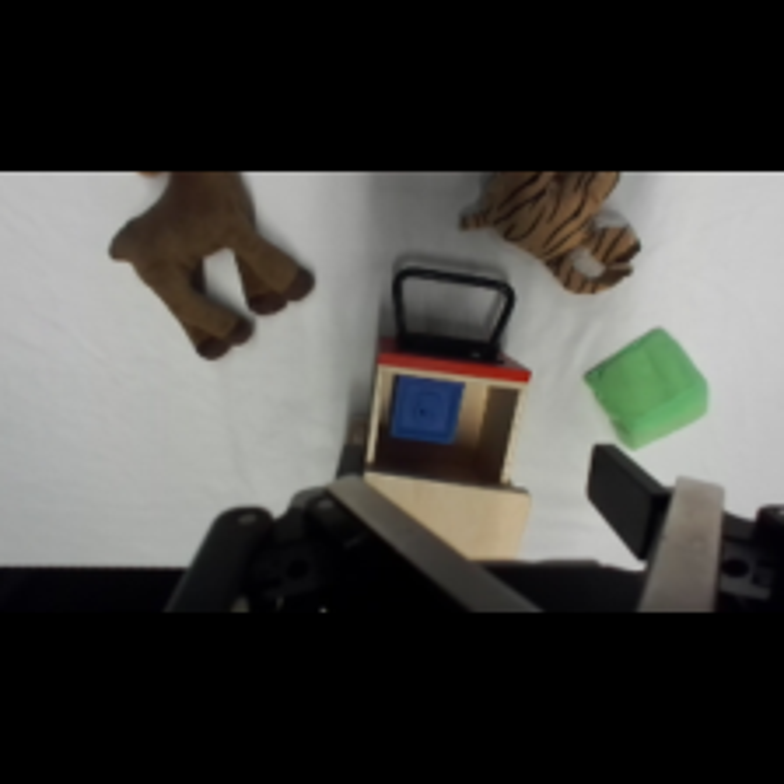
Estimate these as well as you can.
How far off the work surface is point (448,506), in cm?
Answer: ~10.9 cm
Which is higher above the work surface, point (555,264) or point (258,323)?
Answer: point (555,264)
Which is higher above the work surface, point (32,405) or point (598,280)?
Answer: point (598,280)
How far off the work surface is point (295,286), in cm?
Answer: ~2.4 cm
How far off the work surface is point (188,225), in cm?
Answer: ~4.6 cm
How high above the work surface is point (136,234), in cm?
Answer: ~4.2 cm
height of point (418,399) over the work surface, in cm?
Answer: ~5.8 cm
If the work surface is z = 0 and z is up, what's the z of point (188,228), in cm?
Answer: ~4.6 cm
